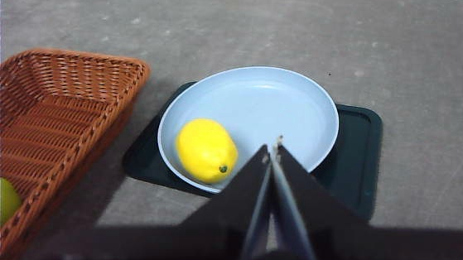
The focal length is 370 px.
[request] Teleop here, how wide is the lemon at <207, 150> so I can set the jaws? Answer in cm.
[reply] 5.0 cm
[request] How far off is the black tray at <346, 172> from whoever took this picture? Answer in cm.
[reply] 38.2 cm
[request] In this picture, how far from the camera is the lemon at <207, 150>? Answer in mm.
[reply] 348 mm
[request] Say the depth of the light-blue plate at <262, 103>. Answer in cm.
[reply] 46.2 cm
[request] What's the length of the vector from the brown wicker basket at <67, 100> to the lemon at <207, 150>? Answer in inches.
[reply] 9.9 in
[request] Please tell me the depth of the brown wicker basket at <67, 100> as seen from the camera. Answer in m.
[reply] 0.489 m
